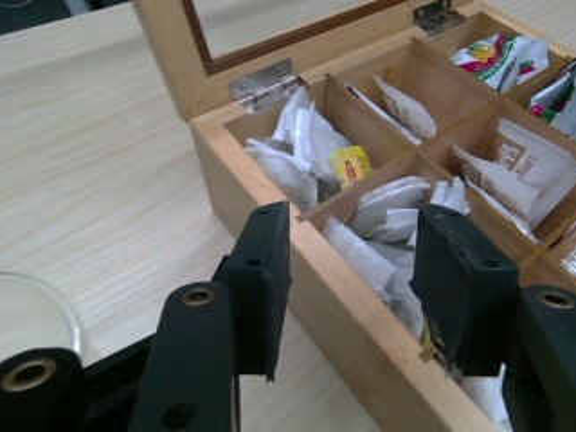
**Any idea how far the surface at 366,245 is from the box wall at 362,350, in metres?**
0.041

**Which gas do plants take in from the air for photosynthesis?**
Carbon dioxide

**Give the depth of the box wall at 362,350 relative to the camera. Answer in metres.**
0.148

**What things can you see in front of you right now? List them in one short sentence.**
I can see an open wooden box with dividers, small paper packets, metal hinges, a pale tabletop, the rim of something clear and round, and my black gripper fingers.

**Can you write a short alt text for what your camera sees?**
A black gripper reaches over an open wooden box with compartments full of small packets.

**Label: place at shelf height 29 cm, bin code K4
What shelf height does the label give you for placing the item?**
The label gives a shelf height of 29 cm.

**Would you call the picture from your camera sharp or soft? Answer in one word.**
Soft

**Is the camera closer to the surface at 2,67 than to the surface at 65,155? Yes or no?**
No

